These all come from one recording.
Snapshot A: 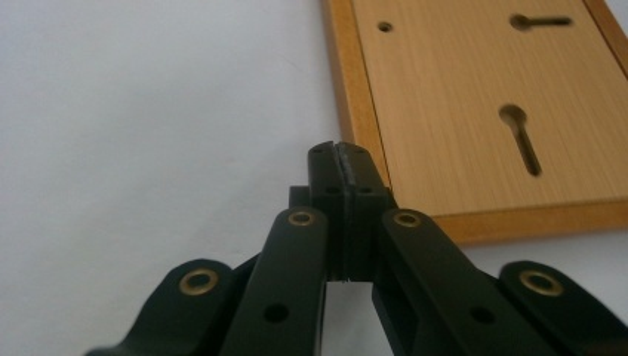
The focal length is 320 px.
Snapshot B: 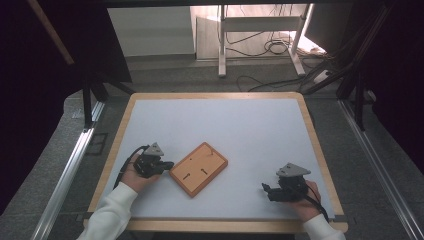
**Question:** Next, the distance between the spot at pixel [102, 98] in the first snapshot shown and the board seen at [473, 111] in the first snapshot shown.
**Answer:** 153 mm

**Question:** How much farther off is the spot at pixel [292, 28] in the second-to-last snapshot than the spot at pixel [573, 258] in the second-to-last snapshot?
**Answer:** 38 mm

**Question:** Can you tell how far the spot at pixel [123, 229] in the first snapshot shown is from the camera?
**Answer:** 113 mm

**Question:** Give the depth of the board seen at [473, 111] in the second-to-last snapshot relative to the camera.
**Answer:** 131 mm

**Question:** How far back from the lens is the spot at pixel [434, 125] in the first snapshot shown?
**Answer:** 126 mm

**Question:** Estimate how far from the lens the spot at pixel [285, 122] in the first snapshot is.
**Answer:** 136 mm

